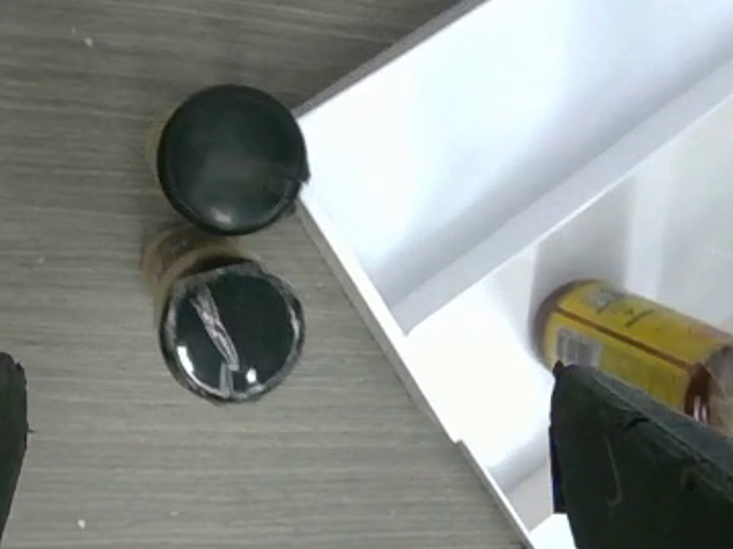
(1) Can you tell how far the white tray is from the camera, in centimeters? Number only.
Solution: 36.5
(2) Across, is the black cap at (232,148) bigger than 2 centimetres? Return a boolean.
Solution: True
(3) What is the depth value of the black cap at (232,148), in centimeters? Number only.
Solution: 23.6
